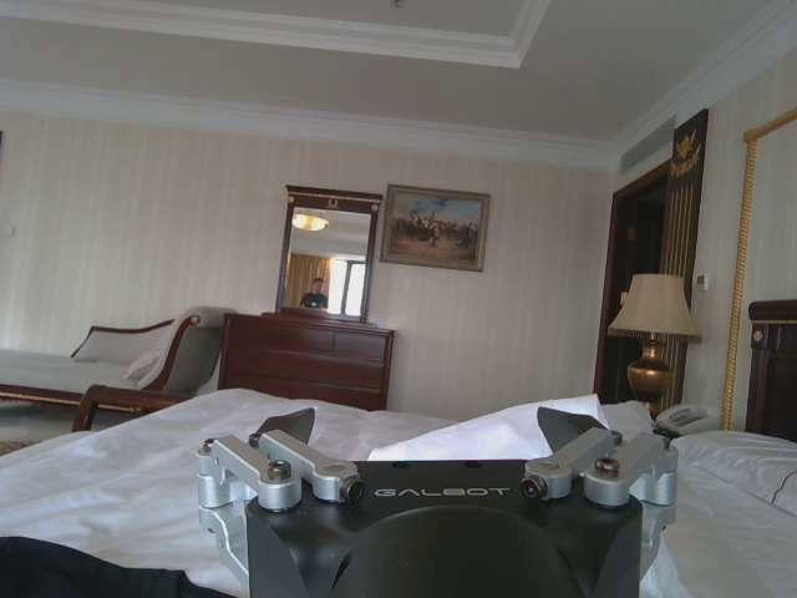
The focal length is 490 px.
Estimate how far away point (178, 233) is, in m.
3.75
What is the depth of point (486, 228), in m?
3.73
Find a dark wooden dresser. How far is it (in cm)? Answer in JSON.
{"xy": [280, 355], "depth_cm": 326.7}
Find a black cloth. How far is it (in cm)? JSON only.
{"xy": [37, 569], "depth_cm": 46.0}
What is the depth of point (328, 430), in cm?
138.2
